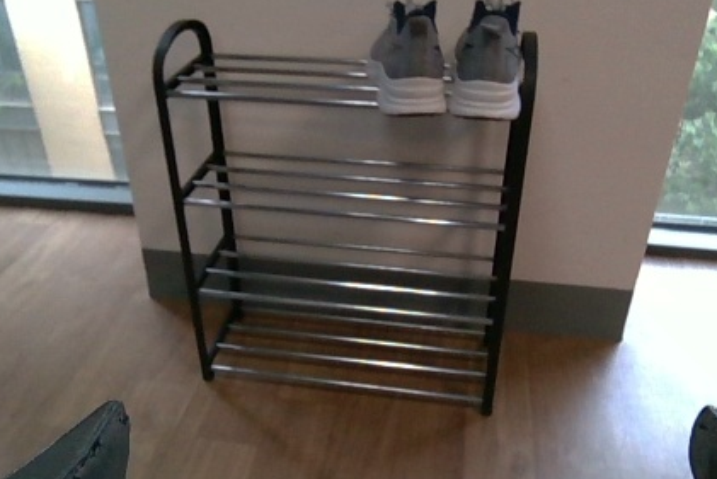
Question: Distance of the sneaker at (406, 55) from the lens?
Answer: 31.5 inches

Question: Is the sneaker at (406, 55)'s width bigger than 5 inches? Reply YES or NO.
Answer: NO

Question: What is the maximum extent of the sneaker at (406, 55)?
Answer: 5.5 inches

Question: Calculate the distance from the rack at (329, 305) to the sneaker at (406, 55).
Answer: 21.4 inches

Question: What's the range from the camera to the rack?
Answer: 48.4 inches

